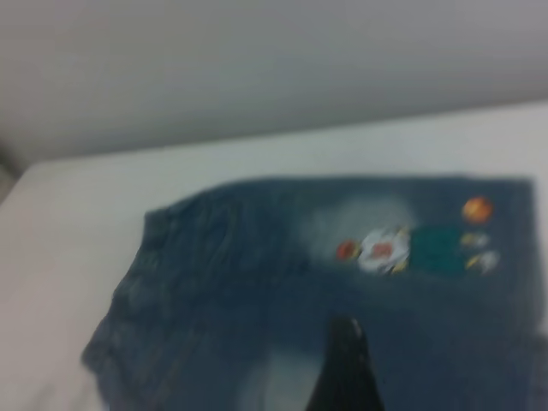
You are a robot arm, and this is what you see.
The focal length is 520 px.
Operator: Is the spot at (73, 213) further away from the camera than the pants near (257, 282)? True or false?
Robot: true
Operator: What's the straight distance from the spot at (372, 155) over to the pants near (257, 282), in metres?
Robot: roughly 0.24 m
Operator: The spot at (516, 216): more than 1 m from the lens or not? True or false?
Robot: false
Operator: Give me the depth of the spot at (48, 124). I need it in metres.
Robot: roughly 1.02 m
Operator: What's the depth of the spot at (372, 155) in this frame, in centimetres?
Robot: roughly 71 cm
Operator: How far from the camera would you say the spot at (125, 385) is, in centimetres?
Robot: roughly 59 cm
